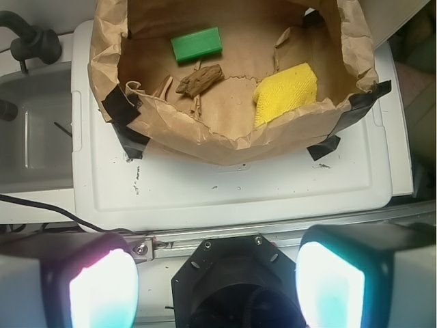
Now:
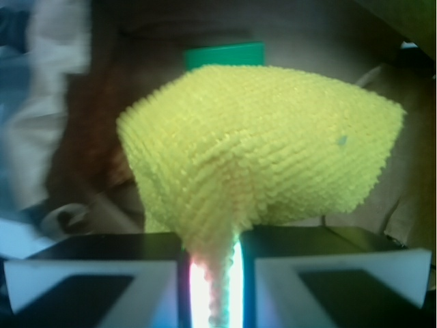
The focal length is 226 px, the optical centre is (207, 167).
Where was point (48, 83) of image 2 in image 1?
[112, 39]
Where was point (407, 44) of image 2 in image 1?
[307, 10]
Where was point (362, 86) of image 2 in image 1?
[282, 41]
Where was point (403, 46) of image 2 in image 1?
[305, 13]
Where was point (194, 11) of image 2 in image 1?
[172, 16]
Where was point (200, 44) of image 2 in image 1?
[178, 36]
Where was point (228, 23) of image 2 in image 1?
[194, 21]
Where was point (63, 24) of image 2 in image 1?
[116, 14]
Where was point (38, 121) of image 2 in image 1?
[110, 55]
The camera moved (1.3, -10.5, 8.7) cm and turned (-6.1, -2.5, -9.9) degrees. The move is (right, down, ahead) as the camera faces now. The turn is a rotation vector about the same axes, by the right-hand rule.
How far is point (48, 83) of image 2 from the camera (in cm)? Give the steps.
Same point in image 1: (112, 39)
Lens distortion: too large to triangulate
Depth by eye ≈ 8.6 cm
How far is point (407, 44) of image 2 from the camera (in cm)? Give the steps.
Same point in image 1: (307, 10)
Lens distortion: too large to triangulate
Depth by eye ≈ 16.3 cm
